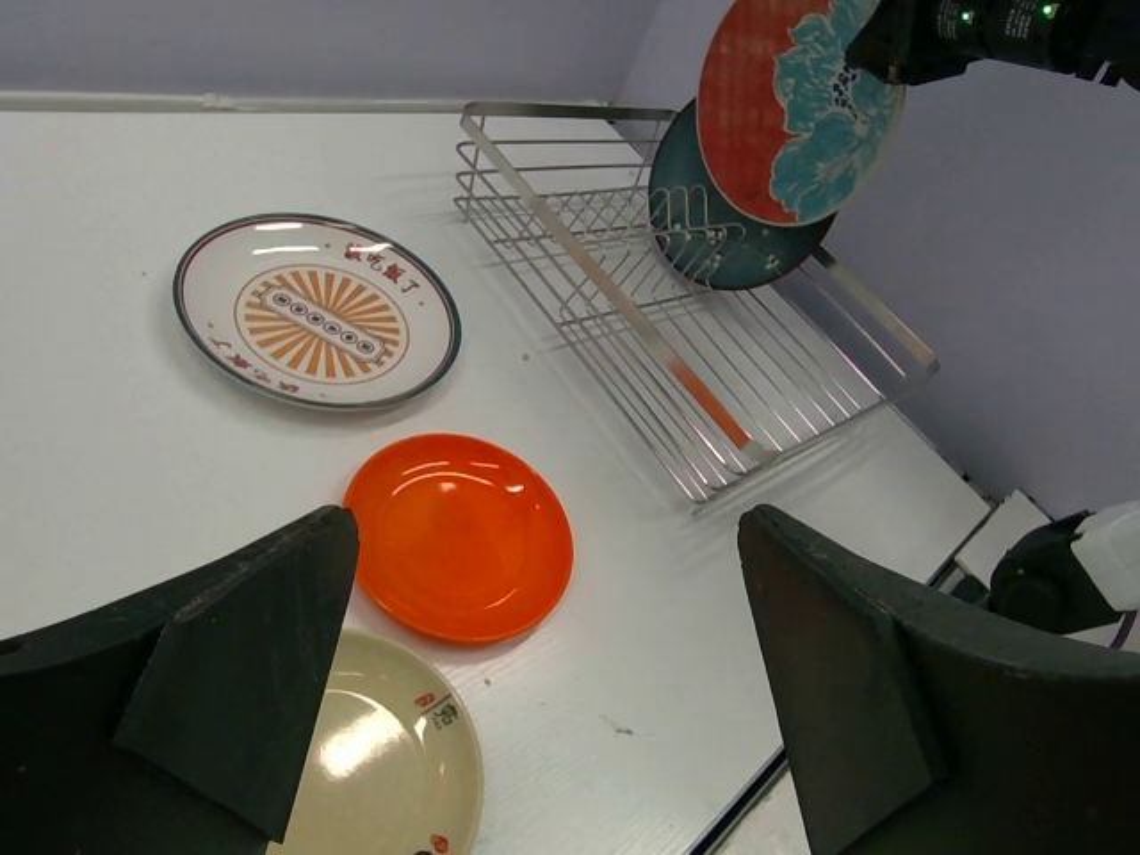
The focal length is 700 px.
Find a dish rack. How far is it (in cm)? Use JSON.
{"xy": [793, 357], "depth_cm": 76.4}
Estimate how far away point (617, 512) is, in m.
0.527
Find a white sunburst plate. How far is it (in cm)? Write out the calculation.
Position in the image: (314, 310)
Edge pixels: (174, 279), (457, 344)
Span in the image = √((457 - 174)² + (344 - 279)²) = 290 px
Real span ≈ 19.7 cm
Depth = focal length · real span / span in the image = 700 · 19.7 / 290 = 47.6 cm
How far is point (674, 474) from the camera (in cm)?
57.4
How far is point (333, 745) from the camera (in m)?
0.351
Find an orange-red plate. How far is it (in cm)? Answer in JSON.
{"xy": [465, 529], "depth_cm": 45.8}
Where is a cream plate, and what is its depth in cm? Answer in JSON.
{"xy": [394, 766], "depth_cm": 35.7}
